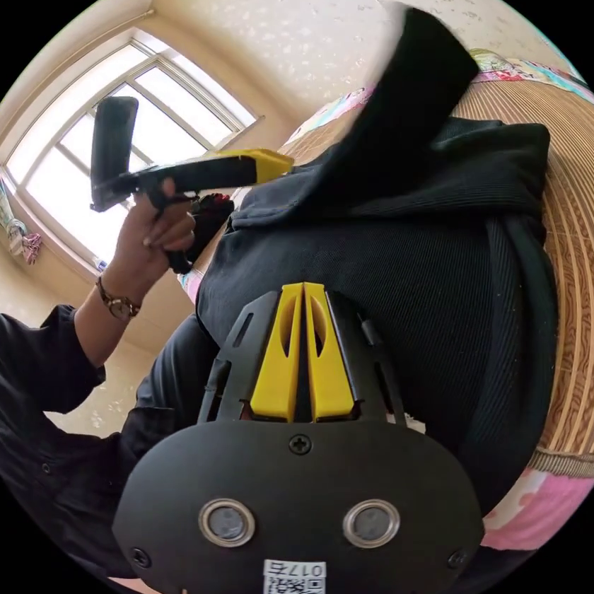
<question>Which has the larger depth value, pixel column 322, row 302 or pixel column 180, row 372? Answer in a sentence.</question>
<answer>It would be pixel column 180, row 372.</answer>
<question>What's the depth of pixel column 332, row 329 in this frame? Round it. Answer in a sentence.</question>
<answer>The camera is 9 centimeters from pixel column 332, row 329.</answer>
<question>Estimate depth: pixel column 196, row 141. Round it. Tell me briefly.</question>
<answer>Depth: 125 centimeters.</answer>
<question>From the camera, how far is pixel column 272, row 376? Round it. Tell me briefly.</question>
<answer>7 centimeters.</answer>
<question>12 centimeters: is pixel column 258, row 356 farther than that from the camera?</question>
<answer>Nope.</answer>
